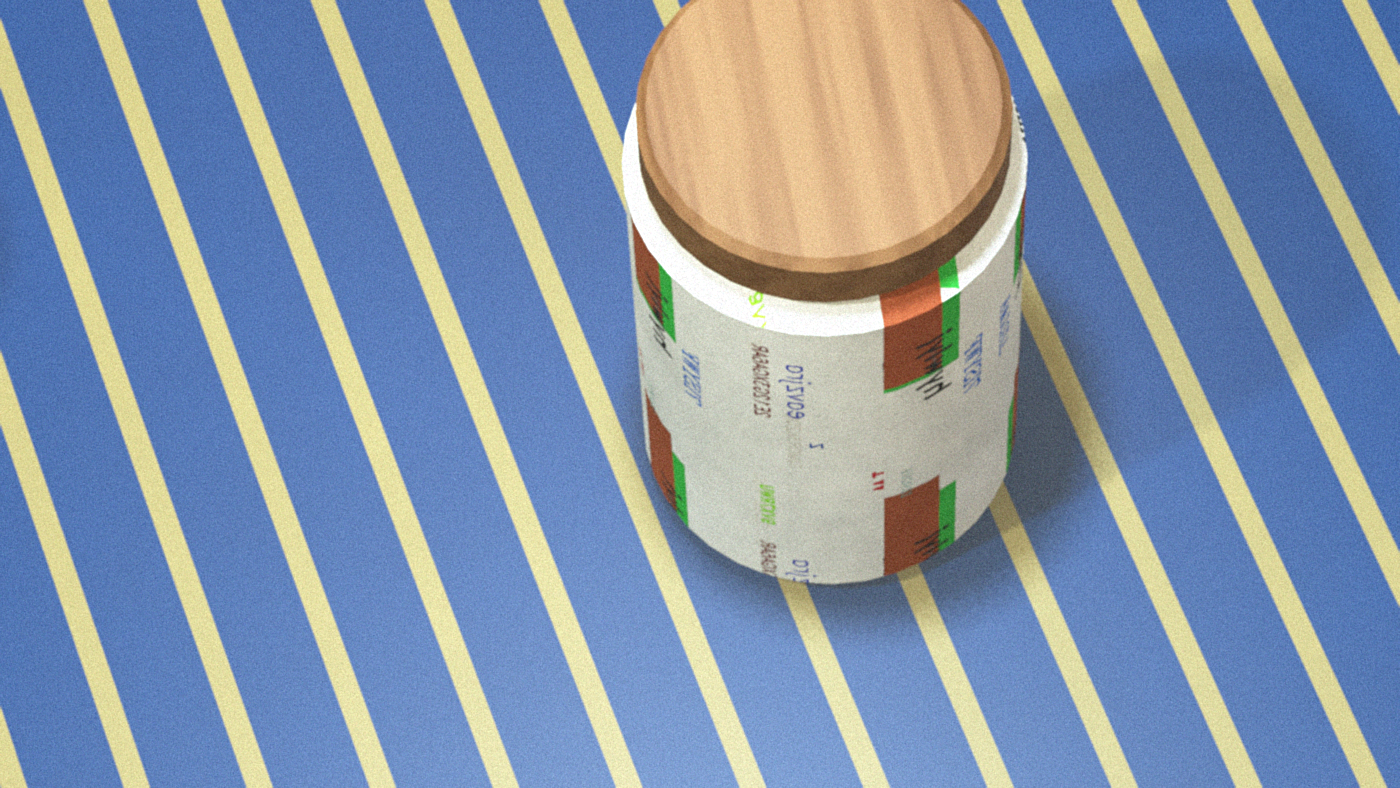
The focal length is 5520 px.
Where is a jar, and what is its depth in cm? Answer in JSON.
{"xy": [827, 277], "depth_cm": 101.8}
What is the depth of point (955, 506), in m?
1.111
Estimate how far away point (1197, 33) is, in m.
1.189
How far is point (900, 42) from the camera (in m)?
1.038
